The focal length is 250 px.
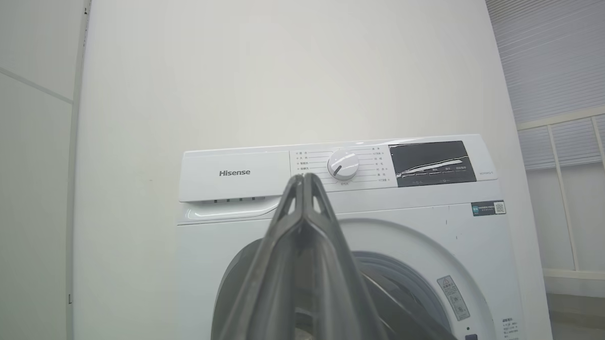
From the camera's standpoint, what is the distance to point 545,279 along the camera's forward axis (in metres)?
1.387

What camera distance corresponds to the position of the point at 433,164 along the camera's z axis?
1.532 feet

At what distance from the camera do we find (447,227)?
0.439 metres

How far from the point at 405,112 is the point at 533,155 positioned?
1.175m

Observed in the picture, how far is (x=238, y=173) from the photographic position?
0.464 metres

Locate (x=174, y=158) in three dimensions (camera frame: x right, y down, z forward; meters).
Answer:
(-0.518, -0.048, 1.014)

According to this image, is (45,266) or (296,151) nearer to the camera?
(296,151)

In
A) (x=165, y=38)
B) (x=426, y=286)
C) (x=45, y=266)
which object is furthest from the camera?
(x=165, y=38)

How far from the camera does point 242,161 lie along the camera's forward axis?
0.472m

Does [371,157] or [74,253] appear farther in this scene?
[74,253]

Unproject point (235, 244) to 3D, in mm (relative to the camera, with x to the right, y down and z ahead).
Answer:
(-117, 129, 434)

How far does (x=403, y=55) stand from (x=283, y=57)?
0.554 metres

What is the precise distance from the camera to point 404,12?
1.157 meters

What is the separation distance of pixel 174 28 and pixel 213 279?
44.86 inches

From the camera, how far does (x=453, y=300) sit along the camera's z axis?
0.437 meters

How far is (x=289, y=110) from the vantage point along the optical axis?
1067 mm

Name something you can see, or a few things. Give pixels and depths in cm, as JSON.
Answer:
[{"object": "slatted blind", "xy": [568, 46], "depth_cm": 140.7}]

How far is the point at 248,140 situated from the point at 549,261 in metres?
1.917
